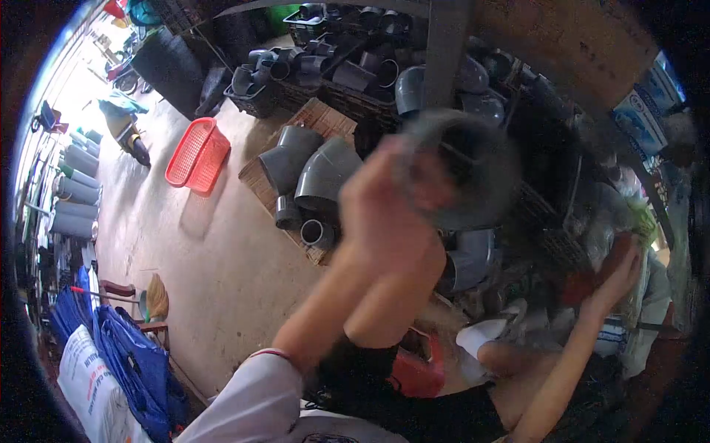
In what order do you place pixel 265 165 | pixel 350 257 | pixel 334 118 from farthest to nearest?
pixel 334 118 > pixel 265 165 > pixel 350 257

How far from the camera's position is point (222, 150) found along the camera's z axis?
3.671ft

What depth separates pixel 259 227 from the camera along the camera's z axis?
1.07m

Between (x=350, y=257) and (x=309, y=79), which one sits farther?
(x=309, y=79)

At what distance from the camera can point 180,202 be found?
1208 mm

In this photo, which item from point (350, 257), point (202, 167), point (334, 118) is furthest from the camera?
point (202, 167)

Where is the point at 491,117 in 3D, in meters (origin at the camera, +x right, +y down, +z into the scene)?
(0.421, -0.347, 0.575)

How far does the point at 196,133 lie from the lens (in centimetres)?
105.5

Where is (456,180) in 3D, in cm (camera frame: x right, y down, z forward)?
(28.5, -13.5, 61.3)

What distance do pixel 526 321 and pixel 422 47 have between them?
3.547ft

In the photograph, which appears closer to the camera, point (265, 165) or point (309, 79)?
point (265, 165)

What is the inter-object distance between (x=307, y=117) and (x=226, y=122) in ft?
3.25

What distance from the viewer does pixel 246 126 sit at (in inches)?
49.57

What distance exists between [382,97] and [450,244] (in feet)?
1.82

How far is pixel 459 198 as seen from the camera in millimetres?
619

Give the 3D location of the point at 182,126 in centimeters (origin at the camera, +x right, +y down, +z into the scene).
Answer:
(-163.4, -92.3, 146.9)

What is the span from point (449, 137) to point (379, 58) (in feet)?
1.44

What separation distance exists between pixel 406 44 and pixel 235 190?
114.8 cm

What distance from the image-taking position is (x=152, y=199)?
1.31 metres

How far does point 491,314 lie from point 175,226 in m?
1.80

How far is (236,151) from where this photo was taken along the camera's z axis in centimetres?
123.5

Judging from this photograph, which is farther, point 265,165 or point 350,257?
point 265,165

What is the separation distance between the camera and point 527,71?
57.9cm
